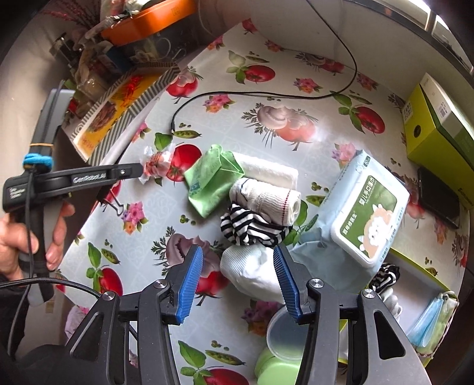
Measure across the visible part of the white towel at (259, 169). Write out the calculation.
Actual size ≈ 7.4 cm
Edges: (238, 163), (297, 180)
Size in pixels = sqrt((297 - 238)^2 + (180 - 163)^2) = 61 px
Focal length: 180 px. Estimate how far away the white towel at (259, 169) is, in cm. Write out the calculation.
Distance from the camera = focal length * actual size / size in pixels = 180 * 7.4 / 61 = 21.8 cm
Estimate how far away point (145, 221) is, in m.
0.260
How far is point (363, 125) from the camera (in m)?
0.250
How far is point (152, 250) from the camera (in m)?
0.245
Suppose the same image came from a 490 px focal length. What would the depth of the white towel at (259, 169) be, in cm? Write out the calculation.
Distance from the camera = focal length * actual size / size in pixels = 490 * 7.4 / 61 = 59.4 cm
